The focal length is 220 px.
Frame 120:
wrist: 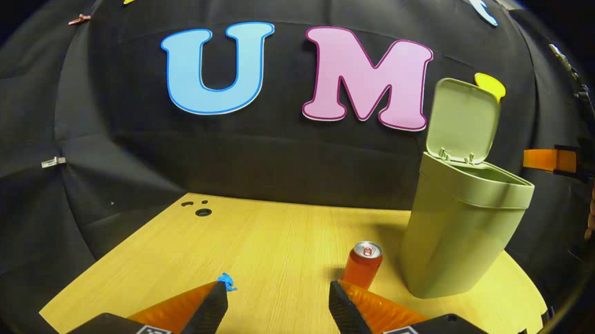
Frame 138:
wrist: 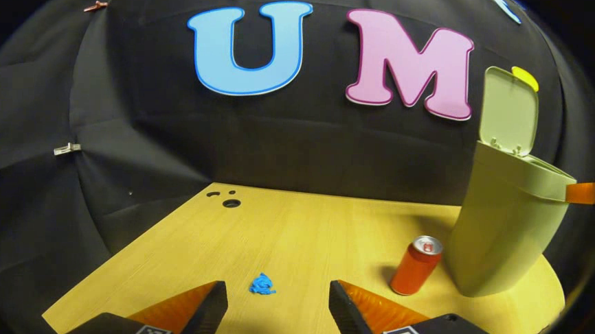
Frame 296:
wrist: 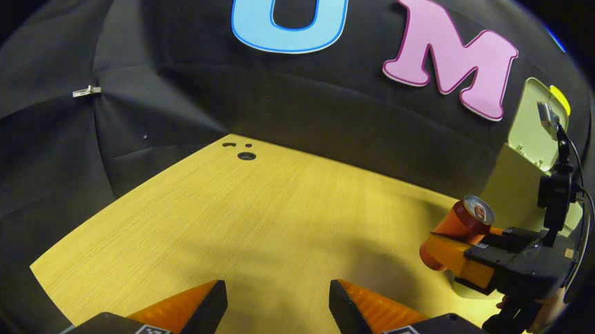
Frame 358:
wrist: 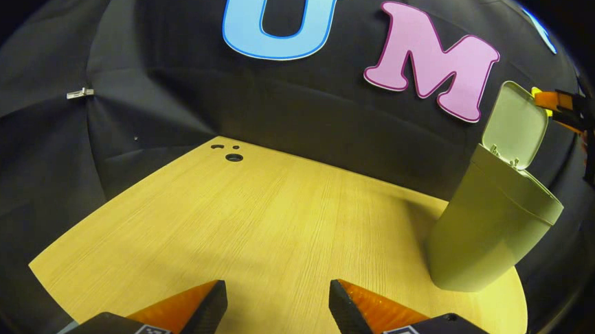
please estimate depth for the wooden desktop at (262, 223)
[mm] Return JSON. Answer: {"estimate_mm": 417}
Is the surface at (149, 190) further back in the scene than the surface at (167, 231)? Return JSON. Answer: {"estimate": true}
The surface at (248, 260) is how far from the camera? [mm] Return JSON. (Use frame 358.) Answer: {"estimate_mm": 323}
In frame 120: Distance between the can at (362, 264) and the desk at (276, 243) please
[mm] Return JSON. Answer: {"estimate_mm": 244}
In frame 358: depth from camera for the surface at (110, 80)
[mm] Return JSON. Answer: {"estimate_mm": 476}
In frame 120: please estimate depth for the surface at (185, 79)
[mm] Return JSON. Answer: {"estimate_mm": 542}
